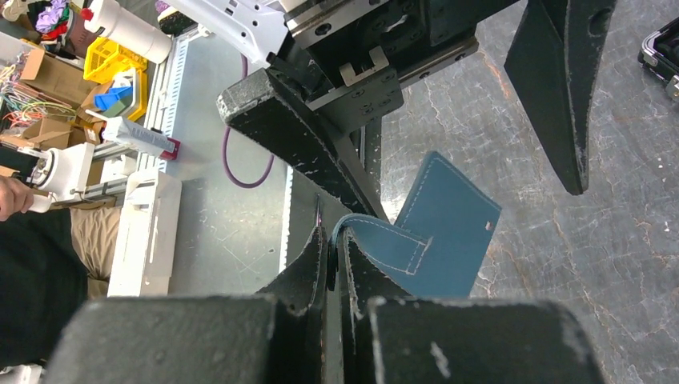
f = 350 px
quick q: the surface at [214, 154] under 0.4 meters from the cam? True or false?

false

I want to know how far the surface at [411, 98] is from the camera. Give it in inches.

~19.1 inches

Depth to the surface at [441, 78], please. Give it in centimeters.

~46.8 centimeters

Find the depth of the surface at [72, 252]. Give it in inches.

~32.4 inches

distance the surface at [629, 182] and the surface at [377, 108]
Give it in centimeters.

~31.1 centimeters

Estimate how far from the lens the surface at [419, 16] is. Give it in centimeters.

~13.7 centimeters

